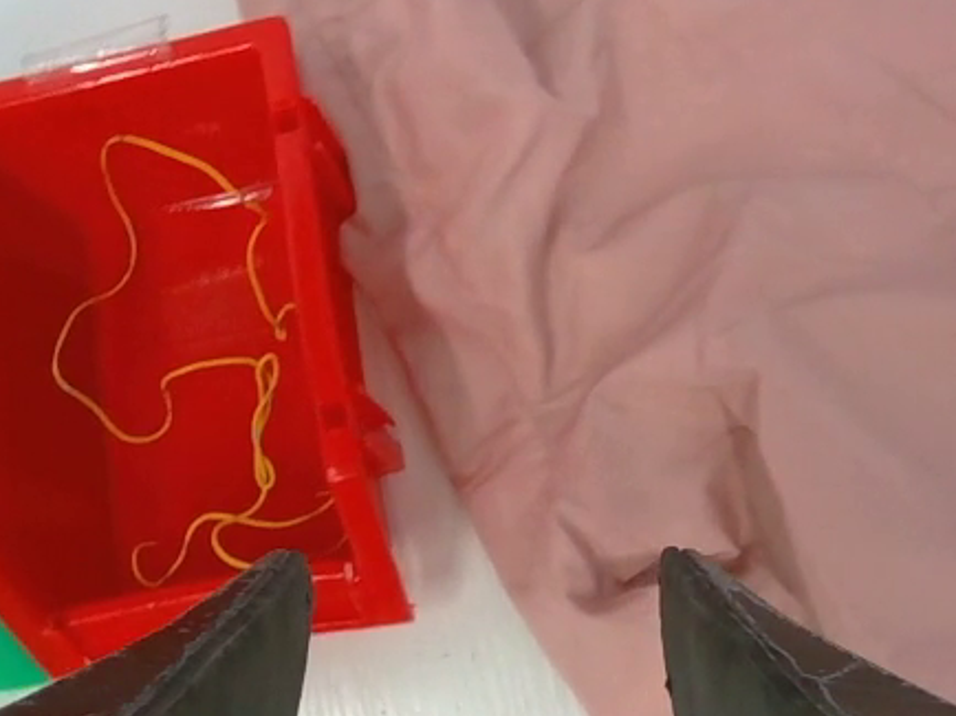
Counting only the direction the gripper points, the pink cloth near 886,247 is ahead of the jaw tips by 16 centimetres.
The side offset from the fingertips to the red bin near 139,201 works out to 13 centimetres to the left.
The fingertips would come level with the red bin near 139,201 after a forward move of 21 centimetres.
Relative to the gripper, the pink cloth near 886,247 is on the right.
